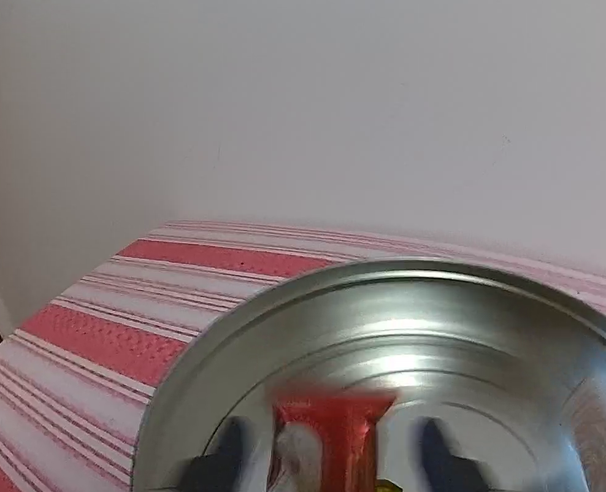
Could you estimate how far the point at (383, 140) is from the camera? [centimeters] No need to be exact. About 42 cm.
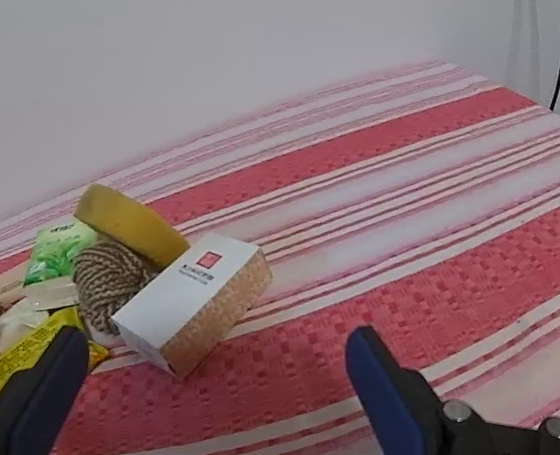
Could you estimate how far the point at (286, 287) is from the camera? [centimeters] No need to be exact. About 22 cm.
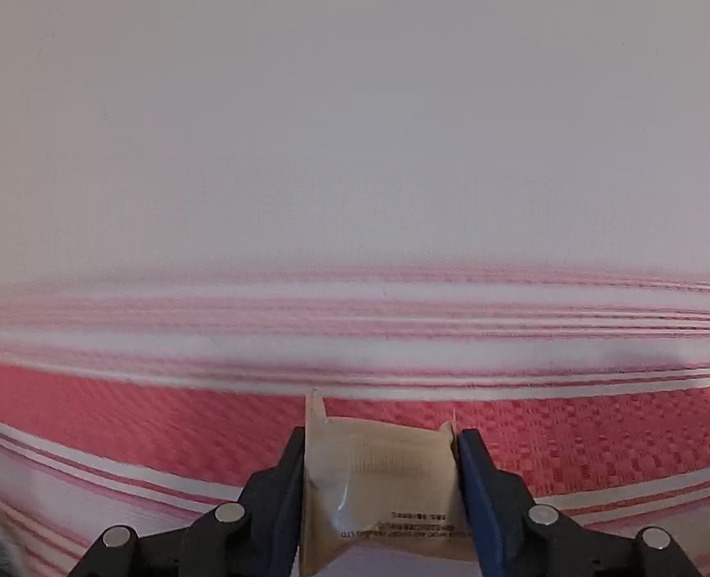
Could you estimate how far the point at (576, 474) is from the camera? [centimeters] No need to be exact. About 14 cm.
